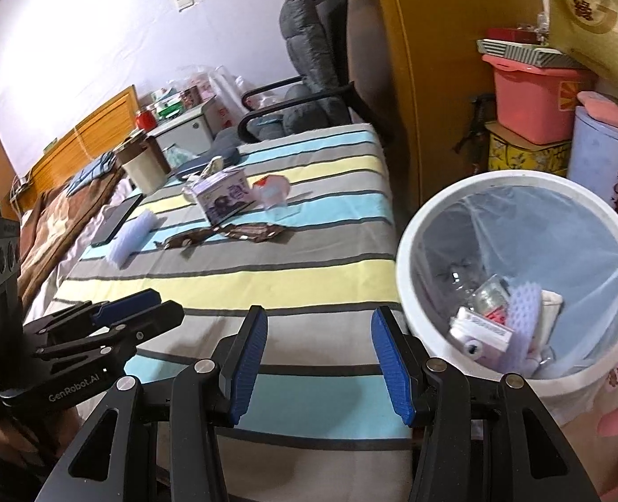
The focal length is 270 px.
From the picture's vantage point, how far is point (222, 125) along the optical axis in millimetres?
1055

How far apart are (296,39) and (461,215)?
54.7 centimetres

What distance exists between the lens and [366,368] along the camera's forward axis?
0.546ft

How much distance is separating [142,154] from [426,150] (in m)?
0.705

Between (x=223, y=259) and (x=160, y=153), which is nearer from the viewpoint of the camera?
(x=223, y=259)

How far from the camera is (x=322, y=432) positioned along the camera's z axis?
0.142 m

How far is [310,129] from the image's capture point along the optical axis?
61.2cm

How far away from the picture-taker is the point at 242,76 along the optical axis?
1.112 meters

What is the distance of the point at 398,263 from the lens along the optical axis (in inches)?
8.77

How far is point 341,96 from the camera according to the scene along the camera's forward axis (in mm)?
572

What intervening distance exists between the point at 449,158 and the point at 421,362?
77.4 cm

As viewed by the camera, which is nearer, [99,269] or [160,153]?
[99,269]

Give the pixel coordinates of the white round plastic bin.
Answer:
[521, 280]

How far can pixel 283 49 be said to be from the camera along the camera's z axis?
3.452ft

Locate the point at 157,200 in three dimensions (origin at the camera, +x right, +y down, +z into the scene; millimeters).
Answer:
(-305, -100, 484)

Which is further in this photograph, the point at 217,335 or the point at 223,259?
the point at 223,259

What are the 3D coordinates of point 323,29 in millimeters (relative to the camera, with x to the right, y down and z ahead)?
(28, -492, 463)

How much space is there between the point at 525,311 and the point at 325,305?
0.604 ft
